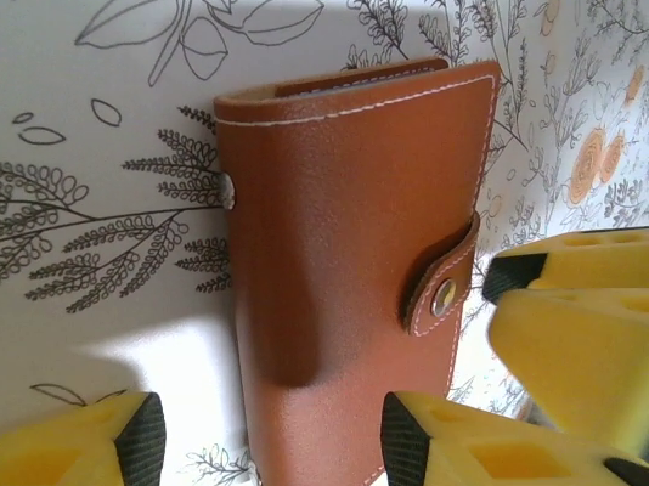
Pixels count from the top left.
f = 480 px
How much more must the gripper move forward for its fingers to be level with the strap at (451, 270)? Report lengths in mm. 30 mm
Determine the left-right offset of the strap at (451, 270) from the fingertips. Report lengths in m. Right by 0.043 m
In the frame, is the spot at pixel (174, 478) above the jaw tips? No
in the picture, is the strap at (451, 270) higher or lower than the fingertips Higher
